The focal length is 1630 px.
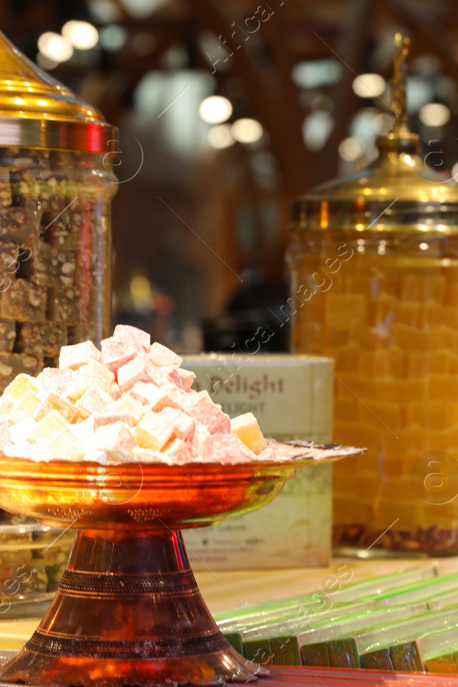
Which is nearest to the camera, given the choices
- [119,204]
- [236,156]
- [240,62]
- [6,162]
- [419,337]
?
[6,162]

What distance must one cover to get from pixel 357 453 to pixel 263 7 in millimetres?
9103

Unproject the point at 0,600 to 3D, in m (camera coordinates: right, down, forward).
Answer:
(-0.26, 0.29, 1.84)

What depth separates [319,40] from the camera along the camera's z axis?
16.0 m

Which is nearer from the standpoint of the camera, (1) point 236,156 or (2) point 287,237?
(2) point 287,237

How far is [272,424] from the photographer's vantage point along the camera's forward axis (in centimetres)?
215

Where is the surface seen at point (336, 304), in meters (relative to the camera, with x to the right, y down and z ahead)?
(0.15, -0.06, 2.33)

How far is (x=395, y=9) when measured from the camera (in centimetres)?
1482

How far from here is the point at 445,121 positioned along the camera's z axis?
1882 centimetres

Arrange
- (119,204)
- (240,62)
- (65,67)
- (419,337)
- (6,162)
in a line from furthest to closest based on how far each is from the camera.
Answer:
1. (119,204)
2. (65,67)
3. (240,62)
4. (419,337)
5. (6,162)

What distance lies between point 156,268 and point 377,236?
640 inches

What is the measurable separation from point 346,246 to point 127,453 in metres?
0.97

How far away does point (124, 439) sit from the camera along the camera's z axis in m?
1.40

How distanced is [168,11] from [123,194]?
2.63 metres

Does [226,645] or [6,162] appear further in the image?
[6,162]

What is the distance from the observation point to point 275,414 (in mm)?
2155

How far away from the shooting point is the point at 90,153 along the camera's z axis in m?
1.87

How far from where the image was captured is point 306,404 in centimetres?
217

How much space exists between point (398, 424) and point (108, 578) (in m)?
0.86

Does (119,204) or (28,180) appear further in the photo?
(119,204)

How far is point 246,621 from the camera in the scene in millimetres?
1698

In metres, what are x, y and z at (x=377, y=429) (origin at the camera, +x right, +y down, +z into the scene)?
(0.21, 0.12, 2.28)

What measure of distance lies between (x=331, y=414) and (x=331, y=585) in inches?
10.8
